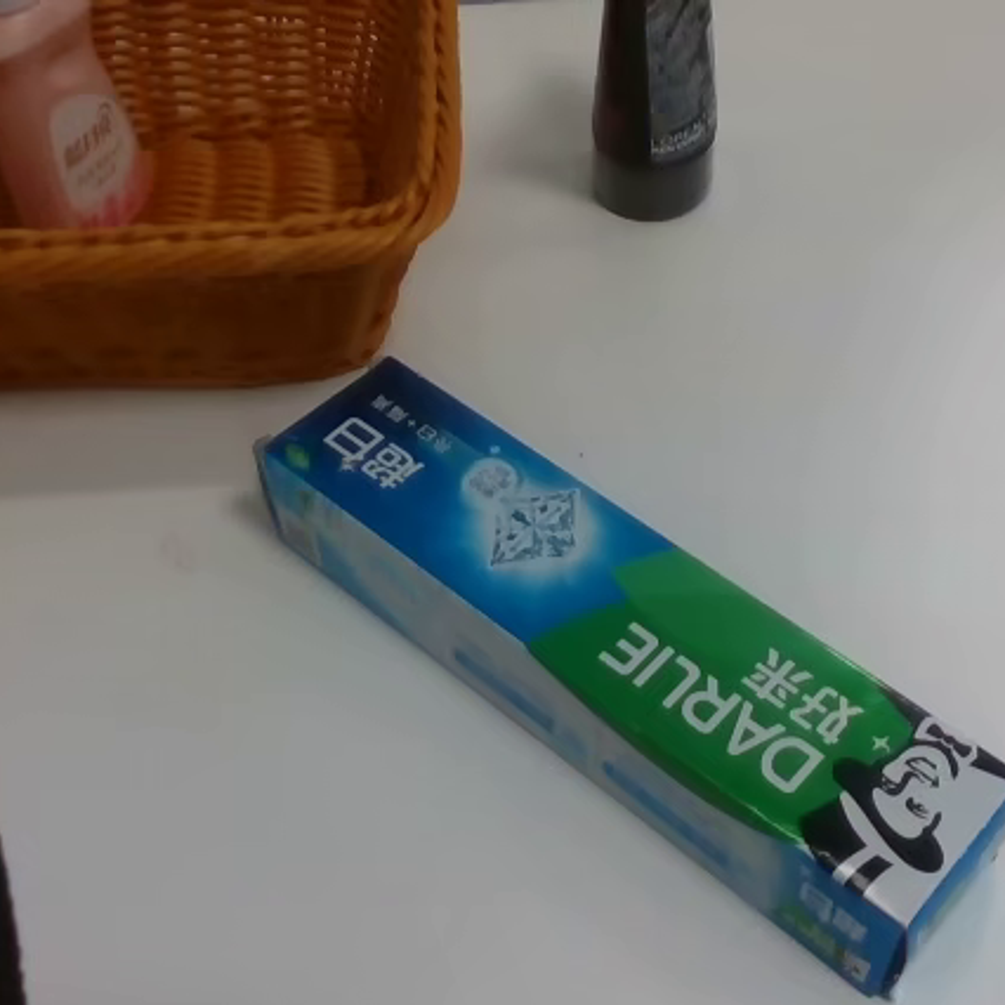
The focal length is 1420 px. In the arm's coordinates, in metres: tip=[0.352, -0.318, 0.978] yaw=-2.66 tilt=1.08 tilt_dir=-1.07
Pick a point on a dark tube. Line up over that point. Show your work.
Dark tube: pixel (657, 107)
Where the gripper would land: below the image
Error right in the image ≈ 0.023 m
Error up in the image ≈ 0.405 m
Image right, in the arm's axes = (cos(yaw), sin(yaw)) = (cos(-2.66), sin(-2.66)) = (-0.886, -0.463)
Image up, in the arm's axes = (-sin(yaw), cos(yaw)) = (0.463, -0.886)
Move = error right * image right + error up * image up = 0.023 * (-0.886, -0.463) + 0.405 * (0.463, -0.886) = (0.167, -0.369) m
Target = tip + move = (0.352, -0.318) + (0.167, -0.369) = (0.519, -0.687) m
Distance to move = sqrt(0.167^2 + (-0.369)^2) = 0.405 m
Lined up already (within 0.02 m)? 0.405 >= 0.02, so no
